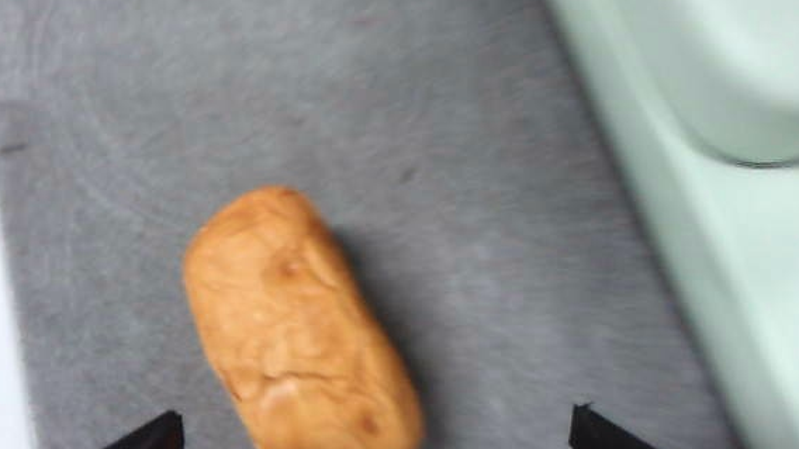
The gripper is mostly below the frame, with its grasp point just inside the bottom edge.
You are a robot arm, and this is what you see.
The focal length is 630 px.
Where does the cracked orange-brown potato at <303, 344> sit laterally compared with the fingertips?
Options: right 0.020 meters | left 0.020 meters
left 0.020 meters
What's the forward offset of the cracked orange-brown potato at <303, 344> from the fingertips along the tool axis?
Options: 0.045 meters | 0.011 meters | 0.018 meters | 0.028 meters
0.045 meters
